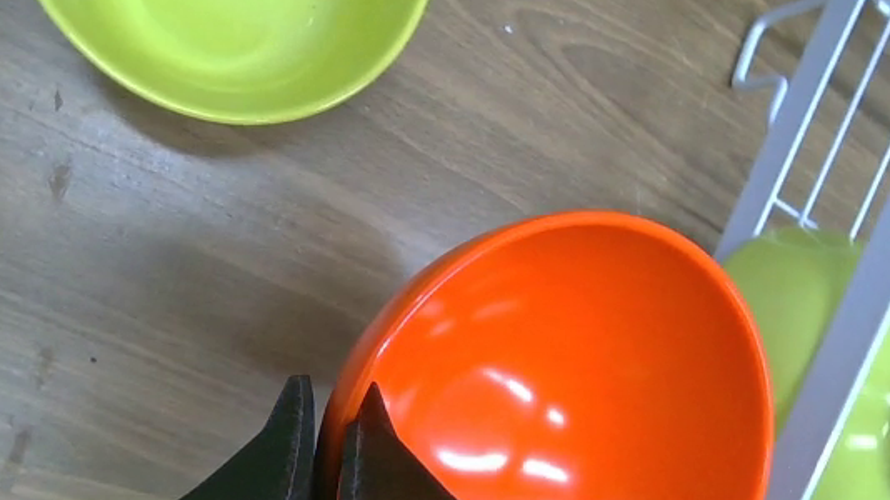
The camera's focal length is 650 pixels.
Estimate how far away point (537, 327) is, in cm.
17.0
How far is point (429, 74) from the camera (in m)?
0.24
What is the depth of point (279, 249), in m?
0.23
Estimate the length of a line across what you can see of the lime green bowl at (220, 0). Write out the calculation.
Real size ~ 9.7 cm
Edge pixels: (49, 16), (422, 16)
Apparent size = 422 - 49 = 373 px
